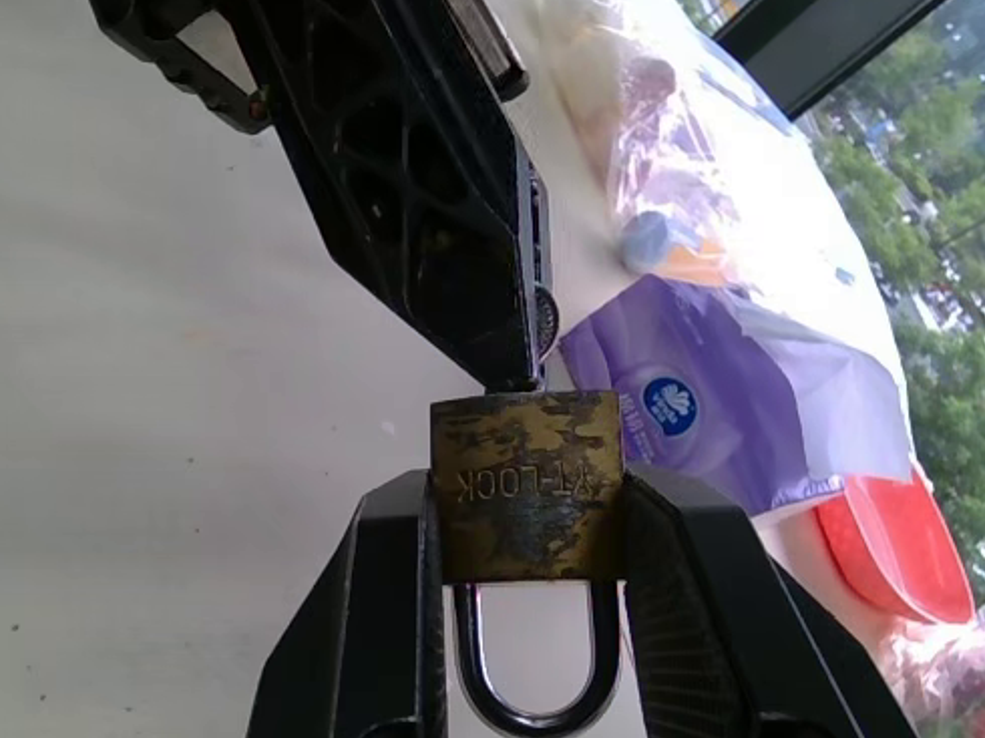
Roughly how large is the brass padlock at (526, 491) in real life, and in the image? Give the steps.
Real size ≈ 2.3 cm
Edge pixels: (525, 395), (528, 580)
Size in pixels = √((528 - 525)² + (580 - 395)²) = 185 px
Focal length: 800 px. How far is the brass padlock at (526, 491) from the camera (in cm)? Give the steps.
Depth = focal length × real size / size in pixels = 800 × 2.3 / 185 = 9.9 cm
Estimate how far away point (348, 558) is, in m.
0.08
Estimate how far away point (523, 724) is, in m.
0.11
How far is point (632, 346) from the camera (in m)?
0.34
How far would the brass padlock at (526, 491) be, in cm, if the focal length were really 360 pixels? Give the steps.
Depth = focal length × real size / size in pixels = 360 × 2.3 / 185 = 4.5 cm
